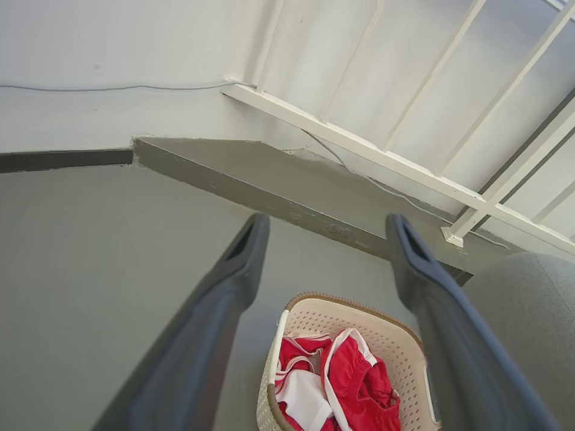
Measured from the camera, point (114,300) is 0.532 meters away.
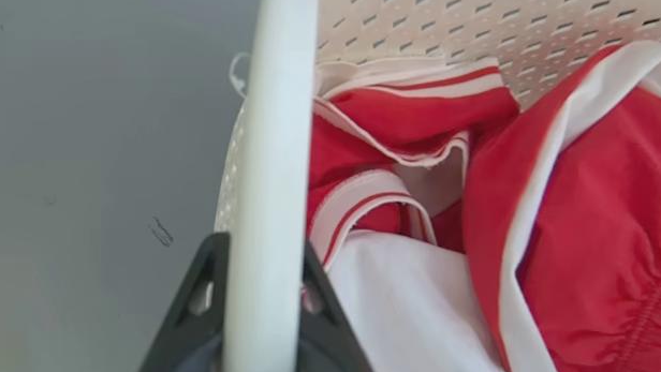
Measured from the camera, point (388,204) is 0.182 meters away.
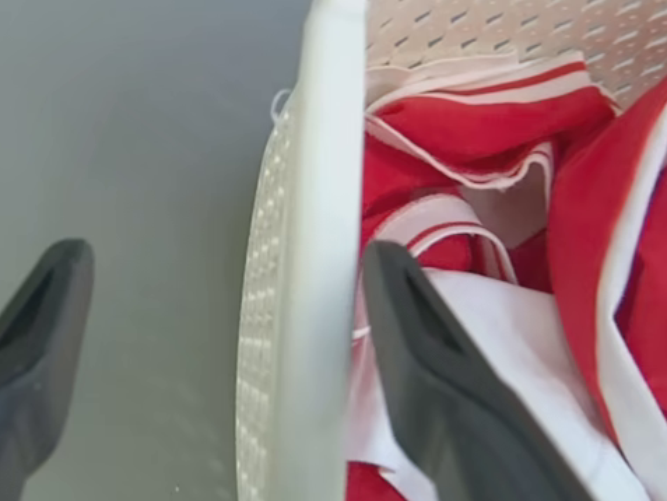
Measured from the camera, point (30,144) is 0.240 meters away.
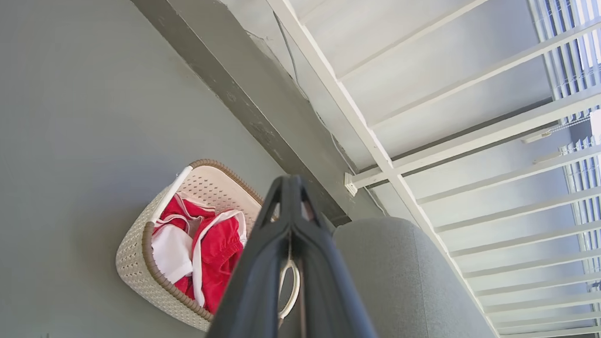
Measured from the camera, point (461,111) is 1.000 meters away.
